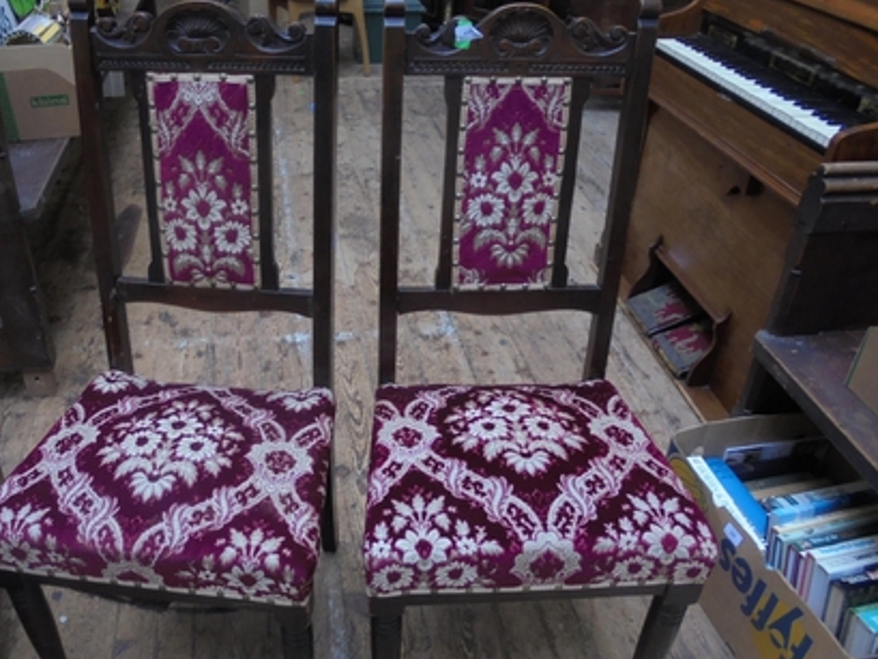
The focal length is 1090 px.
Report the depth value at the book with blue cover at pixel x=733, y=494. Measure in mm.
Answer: Estimated at 2012 mm.
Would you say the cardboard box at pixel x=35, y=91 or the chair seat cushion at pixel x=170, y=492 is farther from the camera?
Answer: That's the cardboard box.
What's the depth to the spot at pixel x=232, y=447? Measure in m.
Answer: Its depth is about 1.754 m.
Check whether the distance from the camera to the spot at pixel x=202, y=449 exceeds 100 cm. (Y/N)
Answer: Y
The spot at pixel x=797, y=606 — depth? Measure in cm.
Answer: About 180.7 cm from the camera.
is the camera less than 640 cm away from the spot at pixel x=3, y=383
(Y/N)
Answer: Y
